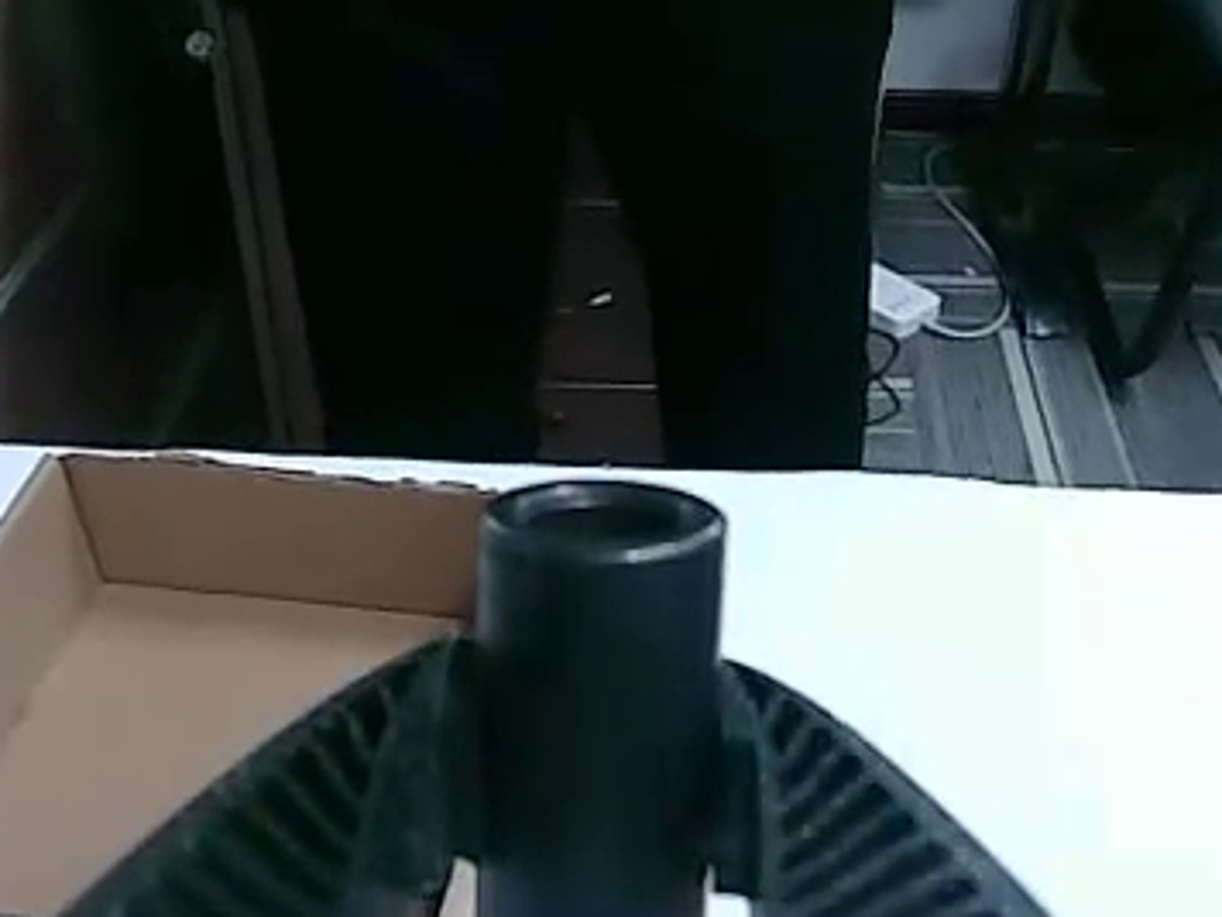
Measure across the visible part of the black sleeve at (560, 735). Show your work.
Physical size ≈ 2.1 cm
Edge pixels: (470, 731), (723, 744)
Size in the image = √((723 − 470)² + (744 − 731)²) = 253 px
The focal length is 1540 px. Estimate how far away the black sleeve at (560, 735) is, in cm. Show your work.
Depth = focal length × physical size ÷ size in the image = 1540 × 2.1 ÷ 253 = 12.8 cm
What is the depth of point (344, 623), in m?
0.454
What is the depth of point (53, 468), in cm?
43.6
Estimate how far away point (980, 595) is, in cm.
46.6
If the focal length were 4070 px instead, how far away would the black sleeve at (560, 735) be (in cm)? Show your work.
Depth = focal length × physical size ÷ size in the image = 4070 × 2.1 ÷ 253 = 33.8 cm
